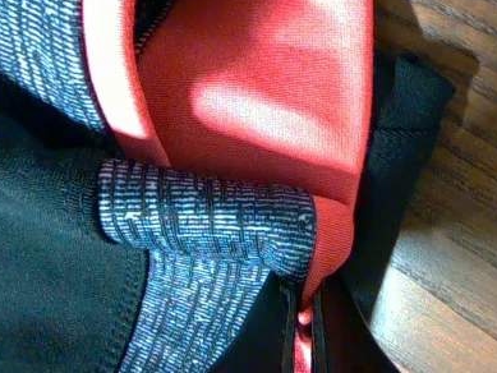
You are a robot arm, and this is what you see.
the black fabric at (x=21, y=285) lateral displacement relative to the gripper ... 8.8 cm to the left
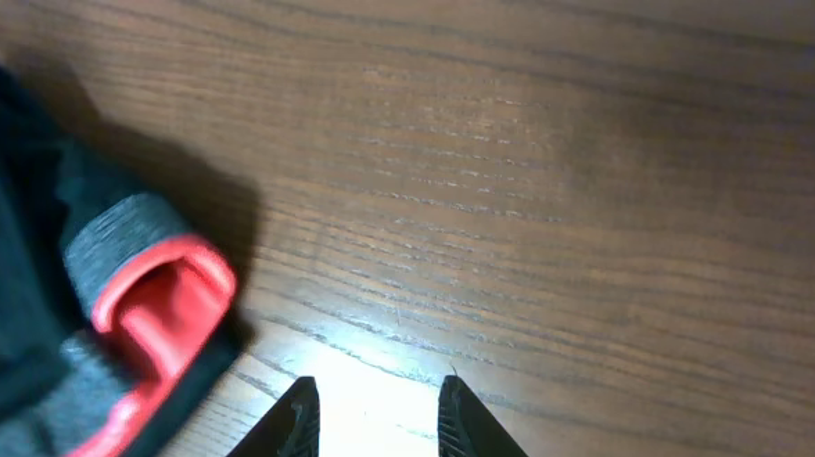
the garment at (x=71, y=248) lateral displacement relative to the gripper ... 15.4 cm to the left
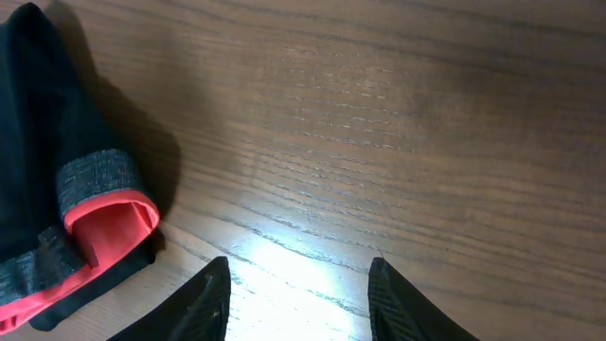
the garment at (x=79, y=211) lateral displacement relative to the gripper ... 15.3 cm to the left
